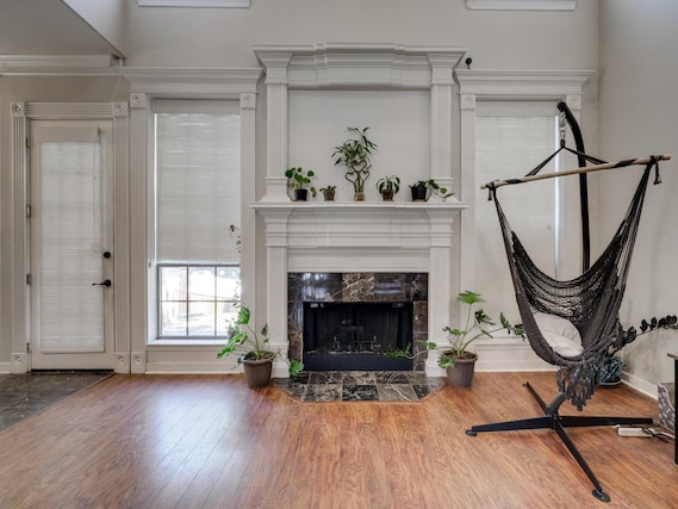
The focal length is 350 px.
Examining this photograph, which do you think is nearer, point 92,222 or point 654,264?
point 654,264

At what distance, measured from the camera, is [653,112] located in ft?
8.68

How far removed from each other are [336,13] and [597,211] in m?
3.00

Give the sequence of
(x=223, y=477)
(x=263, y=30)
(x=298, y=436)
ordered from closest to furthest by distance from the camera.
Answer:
1. (x=223, y=477)
2. (x=298, y=436)
3. (x=263, y=30)

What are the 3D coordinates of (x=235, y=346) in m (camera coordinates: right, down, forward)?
(-0.88, 0.78, 3.06)

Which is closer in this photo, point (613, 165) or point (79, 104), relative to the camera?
point (613, 165)

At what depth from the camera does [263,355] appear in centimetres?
303

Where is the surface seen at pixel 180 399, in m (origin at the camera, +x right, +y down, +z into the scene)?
(-1.19, 1.10, 2.74)

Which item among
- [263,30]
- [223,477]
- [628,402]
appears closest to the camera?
[223,477]

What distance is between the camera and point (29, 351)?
333 centimetres

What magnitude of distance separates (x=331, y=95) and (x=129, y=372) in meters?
3.10

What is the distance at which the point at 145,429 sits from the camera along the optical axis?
7.59 ft

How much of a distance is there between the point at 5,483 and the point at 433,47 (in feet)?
13.0

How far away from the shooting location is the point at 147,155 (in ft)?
10.7

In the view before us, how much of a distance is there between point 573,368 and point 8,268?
449 cm

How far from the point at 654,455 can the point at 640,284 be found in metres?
1.42

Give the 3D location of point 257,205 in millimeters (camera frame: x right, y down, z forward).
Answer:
(-681, -415, 3042)

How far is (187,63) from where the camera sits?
324 centimetres

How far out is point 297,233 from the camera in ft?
10.4

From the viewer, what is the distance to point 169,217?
3.35 meters

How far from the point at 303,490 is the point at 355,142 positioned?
2587 millimetres

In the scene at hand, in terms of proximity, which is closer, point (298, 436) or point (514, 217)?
point (298, 436)

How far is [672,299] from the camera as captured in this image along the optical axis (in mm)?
2493
